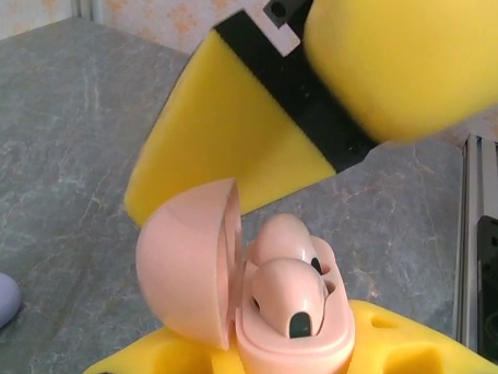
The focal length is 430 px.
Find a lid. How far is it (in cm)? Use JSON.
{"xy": [189, 244], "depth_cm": 6.6}
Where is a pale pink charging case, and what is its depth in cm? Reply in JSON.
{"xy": [193, 271], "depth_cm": 6.3}
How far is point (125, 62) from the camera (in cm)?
66.0
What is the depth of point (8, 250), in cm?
35.8
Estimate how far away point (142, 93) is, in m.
0.599
